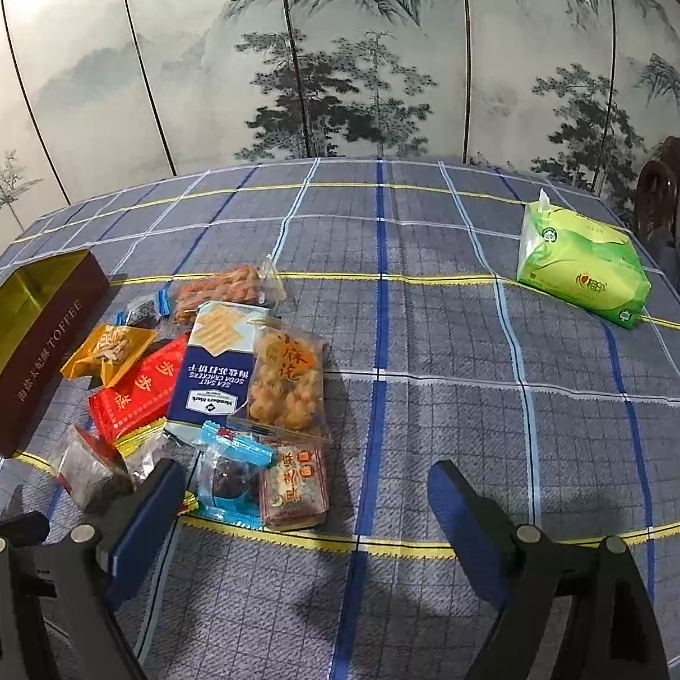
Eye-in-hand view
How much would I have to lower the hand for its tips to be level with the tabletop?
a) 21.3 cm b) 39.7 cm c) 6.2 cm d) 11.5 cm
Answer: c)
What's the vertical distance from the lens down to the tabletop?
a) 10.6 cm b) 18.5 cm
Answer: b)
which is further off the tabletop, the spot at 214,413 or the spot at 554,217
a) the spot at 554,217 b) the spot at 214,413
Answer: a)
